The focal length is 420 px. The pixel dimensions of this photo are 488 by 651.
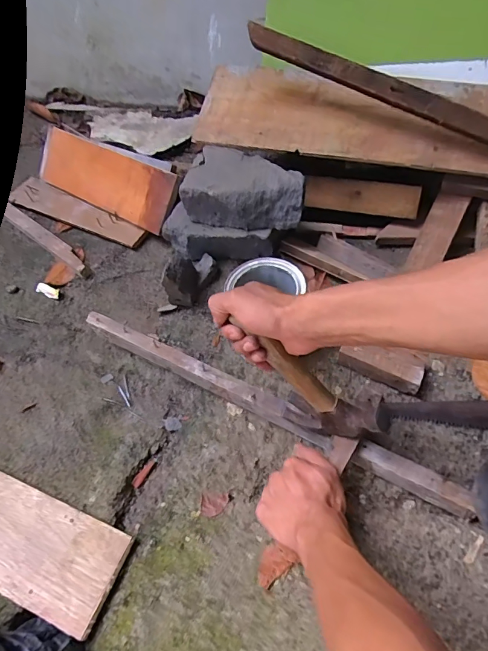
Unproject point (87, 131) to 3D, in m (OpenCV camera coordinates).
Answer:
(-0.372, -0.461, 1.008)

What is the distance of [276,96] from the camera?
28.91 inches

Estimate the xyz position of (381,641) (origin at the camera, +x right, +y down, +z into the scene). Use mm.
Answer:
(71, 164, 220)

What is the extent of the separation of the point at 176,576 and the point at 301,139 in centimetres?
65.8

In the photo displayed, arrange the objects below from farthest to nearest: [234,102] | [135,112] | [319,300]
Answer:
[135,112]
[234,102]
[319,300]

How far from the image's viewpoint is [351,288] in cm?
35.1

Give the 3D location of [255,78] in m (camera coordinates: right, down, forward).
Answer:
(0.021, -0.431, 0.739)

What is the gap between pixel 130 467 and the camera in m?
0.59

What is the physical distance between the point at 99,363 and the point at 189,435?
0.644ft

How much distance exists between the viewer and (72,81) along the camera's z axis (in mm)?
1067

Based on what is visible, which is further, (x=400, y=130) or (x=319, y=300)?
(x=400, y=130)

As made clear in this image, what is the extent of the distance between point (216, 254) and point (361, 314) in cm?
45.2

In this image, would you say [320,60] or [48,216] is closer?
[320,60]

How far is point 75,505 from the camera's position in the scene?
557 mm

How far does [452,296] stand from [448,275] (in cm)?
1.5

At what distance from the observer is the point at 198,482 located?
1.839 feet

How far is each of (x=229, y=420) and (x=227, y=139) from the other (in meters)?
0.47

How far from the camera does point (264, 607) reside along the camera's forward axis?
0.47 metres

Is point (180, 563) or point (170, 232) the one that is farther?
point (170, 232)

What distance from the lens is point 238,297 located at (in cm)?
39.5

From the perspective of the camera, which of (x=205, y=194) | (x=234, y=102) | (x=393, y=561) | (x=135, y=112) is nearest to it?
(x=393, y=561)

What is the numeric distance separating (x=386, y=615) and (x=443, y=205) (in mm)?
635

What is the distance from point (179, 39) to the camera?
960mm
